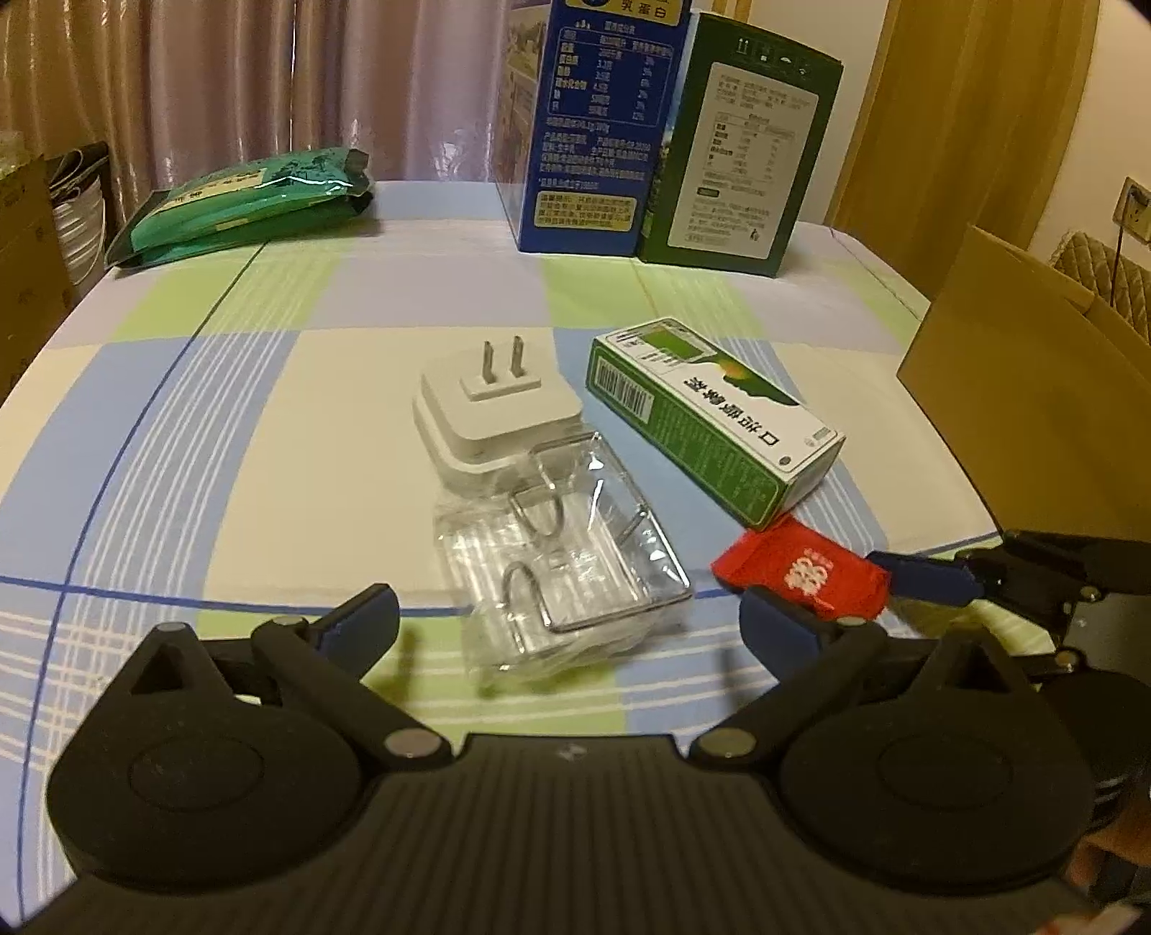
### Moving the brown cardboard box @ (1029, 375) horizontally to reach the white plug adapter: right or left?
left

### Compared with 10cm, is the white plug adapter narrower?
Yes.

